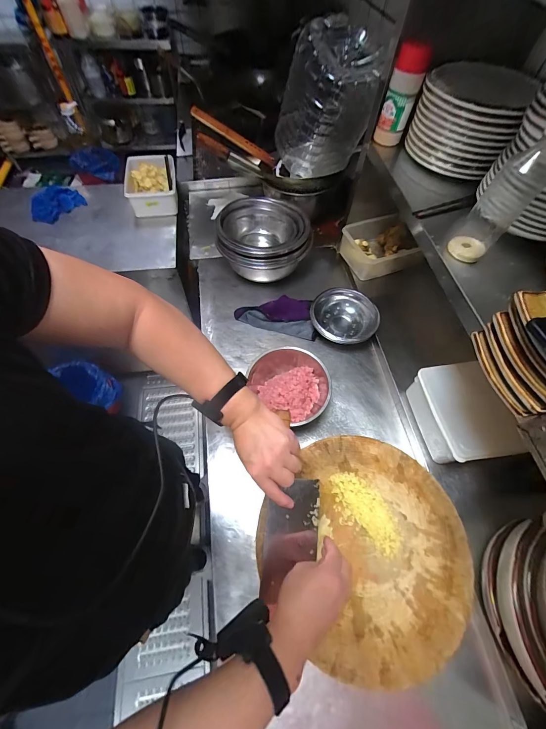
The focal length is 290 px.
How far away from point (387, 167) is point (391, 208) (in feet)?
0.40

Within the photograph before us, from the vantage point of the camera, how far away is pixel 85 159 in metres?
1.93

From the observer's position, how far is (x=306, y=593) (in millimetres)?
368

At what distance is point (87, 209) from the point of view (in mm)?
1060

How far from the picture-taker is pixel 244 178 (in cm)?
110.5

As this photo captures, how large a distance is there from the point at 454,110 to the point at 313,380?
582 mm

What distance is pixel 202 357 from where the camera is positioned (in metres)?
0.41

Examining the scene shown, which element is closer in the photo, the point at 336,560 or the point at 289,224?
the point at 336,560

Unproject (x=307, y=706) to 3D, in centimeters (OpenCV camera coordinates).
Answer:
(5.7, 56.2, 47.5)

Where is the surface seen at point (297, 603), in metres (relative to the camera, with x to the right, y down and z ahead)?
(0.030, 0.296, 0.358)

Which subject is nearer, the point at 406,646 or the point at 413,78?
the point at 406,646

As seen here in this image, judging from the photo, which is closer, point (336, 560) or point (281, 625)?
point (281, 625)

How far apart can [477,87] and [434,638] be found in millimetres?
1050

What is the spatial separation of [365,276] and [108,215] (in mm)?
948

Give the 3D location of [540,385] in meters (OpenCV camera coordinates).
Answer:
(0.304, 0.023, 0.329)

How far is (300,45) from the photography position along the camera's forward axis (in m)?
0.70

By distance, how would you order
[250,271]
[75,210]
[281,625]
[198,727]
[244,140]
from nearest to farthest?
1. [198,727]
2. [281,625]
3. [250,271]
4. [244,140]
5. [75,210]

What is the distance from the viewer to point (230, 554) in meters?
0.58

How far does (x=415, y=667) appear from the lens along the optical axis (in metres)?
0.42

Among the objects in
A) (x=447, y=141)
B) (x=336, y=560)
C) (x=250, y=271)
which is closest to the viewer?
(x=336, y=560)

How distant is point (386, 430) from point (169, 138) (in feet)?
8.58

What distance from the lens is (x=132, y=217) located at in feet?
3.36

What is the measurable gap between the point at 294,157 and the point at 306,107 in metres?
0.13
